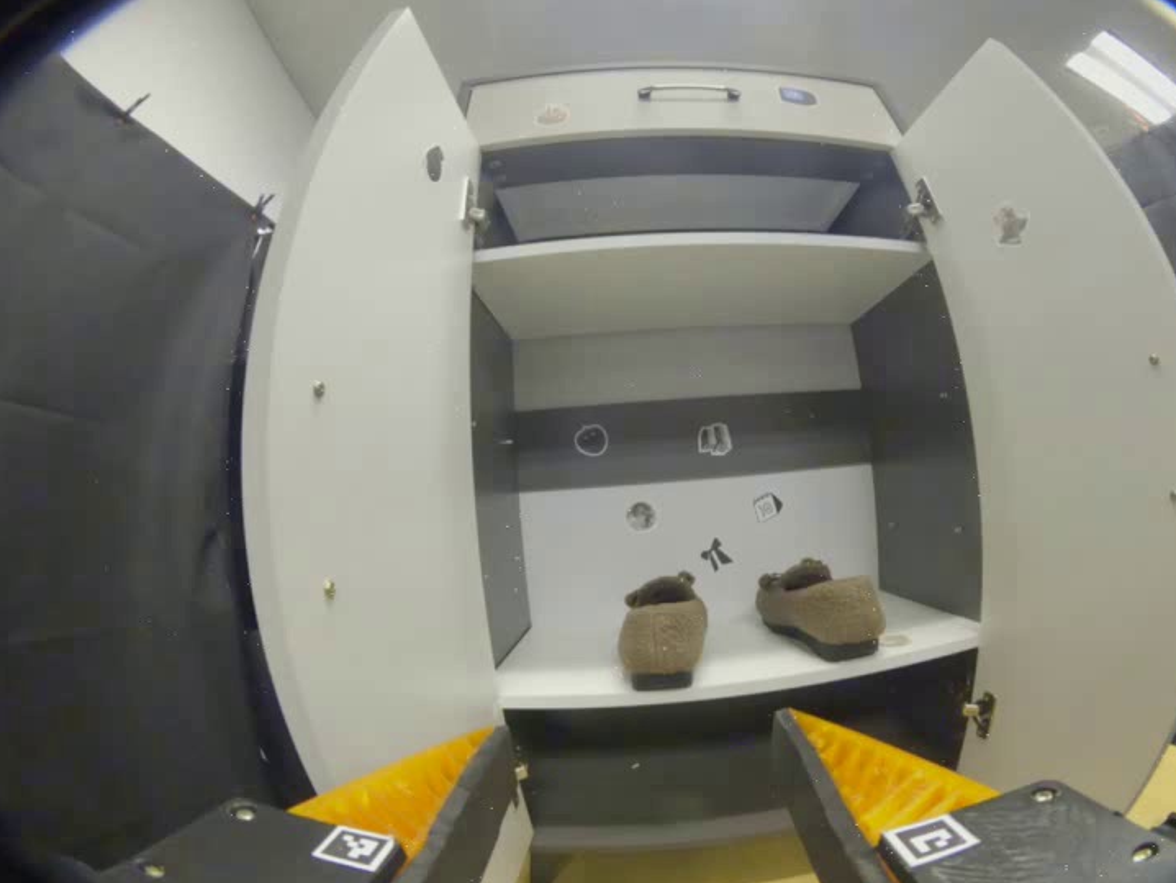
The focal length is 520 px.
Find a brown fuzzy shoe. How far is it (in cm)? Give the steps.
Position in the image: (664, 623)
Opposite edges: (621, 630), (705, 630)
Span in the image = 705 - 621 = 84 px
Actual span ~ 7.4 cm
Distance from the camera = focal length * actual span / span in the image = 520 * 7.4 / 84 = 45.8 cm
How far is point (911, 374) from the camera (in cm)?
58.7
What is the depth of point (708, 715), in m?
0.665
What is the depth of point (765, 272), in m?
0.551
